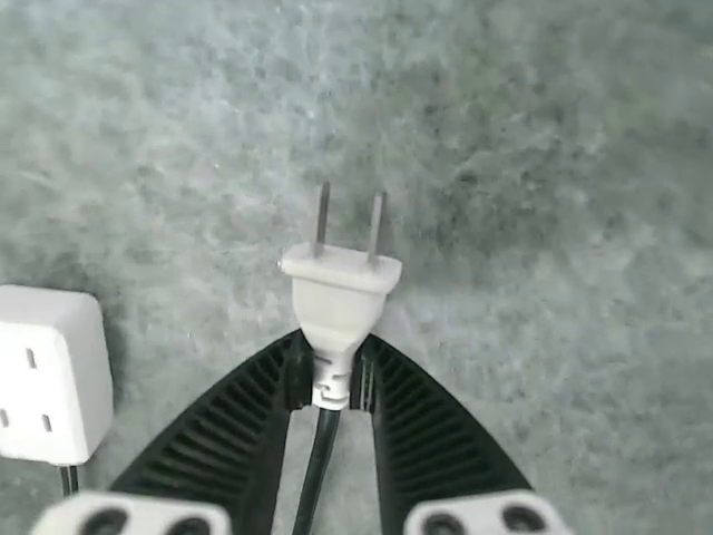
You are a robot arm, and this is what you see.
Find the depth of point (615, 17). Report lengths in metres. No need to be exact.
0.11m
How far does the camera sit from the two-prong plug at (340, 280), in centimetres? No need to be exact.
11cm
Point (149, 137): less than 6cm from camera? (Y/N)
N
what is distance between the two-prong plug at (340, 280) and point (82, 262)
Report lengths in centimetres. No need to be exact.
8cm
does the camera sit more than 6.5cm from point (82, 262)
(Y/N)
Y
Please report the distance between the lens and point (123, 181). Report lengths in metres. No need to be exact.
0.13m
